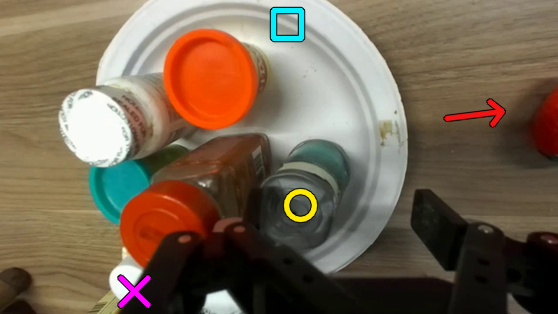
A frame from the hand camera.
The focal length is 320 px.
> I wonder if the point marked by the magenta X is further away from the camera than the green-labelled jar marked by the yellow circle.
no
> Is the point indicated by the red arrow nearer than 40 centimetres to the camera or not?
yes
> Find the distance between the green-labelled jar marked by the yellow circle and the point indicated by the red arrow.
~13.3 centimetres
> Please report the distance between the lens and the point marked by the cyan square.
~18.6 centimetres
